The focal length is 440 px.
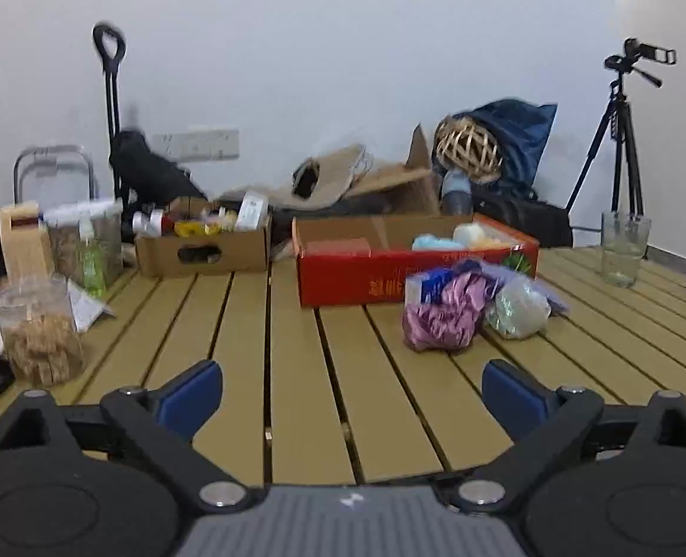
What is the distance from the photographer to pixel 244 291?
0.614 meters

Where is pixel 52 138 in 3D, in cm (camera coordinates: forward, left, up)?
(110.2, 90.5, 41.8)

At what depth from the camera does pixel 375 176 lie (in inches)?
46.74

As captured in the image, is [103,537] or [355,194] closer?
[103,537]

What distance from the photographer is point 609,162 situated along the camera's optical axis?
1.409 meters

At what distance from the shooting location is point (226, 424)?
0.325 m

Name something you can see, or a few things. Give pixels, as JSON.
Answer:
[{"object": "light blue plush", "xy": [435, 242]}]

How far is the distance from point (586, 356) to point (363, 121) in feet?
3.361

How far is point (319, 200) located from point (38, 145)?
97.9cm

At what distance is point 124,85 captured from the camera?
43.38 inches

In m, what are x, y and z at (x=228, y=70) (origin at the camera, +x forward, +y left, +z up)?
(1.143, 0.333, 0.594)

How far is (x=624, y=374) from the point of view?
360 mm

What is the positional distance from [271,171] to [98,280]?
74.6 centimetres

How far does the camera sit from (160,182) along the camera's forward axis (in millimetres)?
984

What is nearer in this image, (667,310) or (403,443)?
(403,443)

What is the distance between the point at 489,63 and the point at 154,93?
41.10 inches

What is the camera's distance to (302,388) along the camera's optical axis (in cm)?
37.7

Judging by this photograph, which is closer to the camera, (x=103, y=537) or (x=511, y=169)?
(x=103, y=537)
